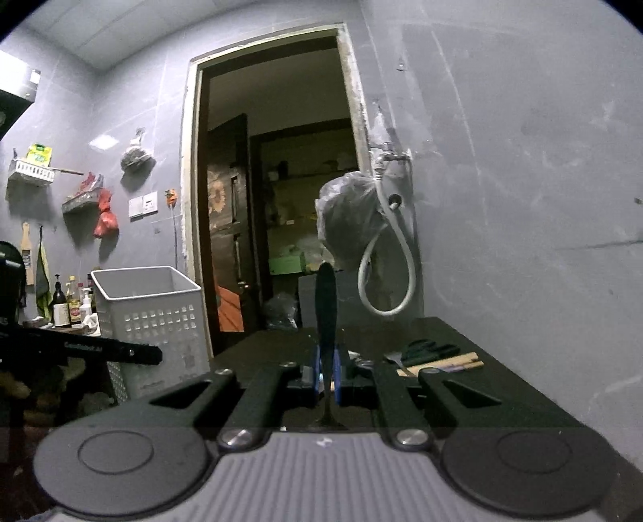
- Now find how far the open doorway at (282, 201) is from the looped hose at (388, 276). Reply in plain English.
- They're about 159.6 cm apart.
- Which is further into the scene, the looped hose at (388, 276) or the grey tiled wall at (523, 241)? Reply in plain English.
- The looped hose is more distant.
- Which of the two, the open doorway at (282, 201) or the spot at (473, 363), is further from the camera? Reply in plain English.
- The farther one is the open doorway at (282, 201).
